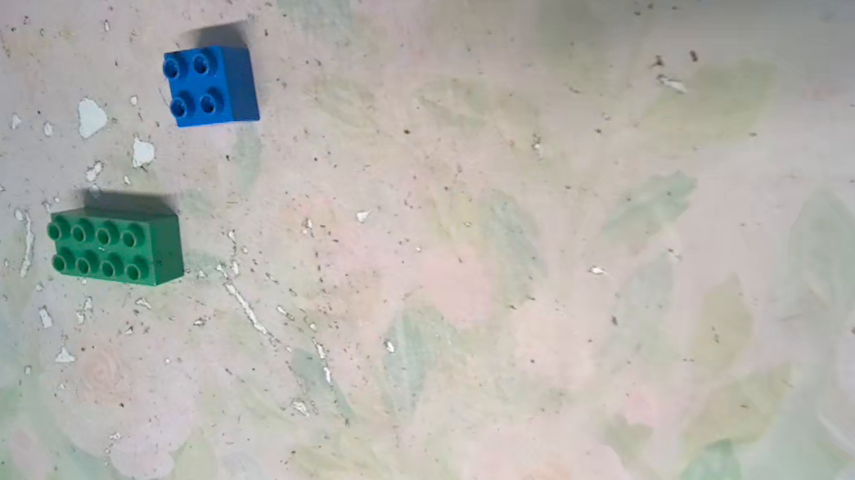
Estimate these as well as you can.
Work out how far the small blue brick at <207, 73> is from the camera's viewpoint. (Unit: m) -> 0.253 m.
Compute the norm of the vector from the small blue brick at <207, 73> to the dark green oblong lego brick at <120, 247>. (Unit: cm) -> 10.5 cm.
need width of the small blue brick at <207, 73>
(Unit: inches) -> 1.5 in.
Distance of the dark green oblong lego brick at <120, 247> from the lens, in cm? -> 28.8 cm.
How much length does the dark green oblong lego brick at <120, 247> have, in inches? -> 2.8 in.
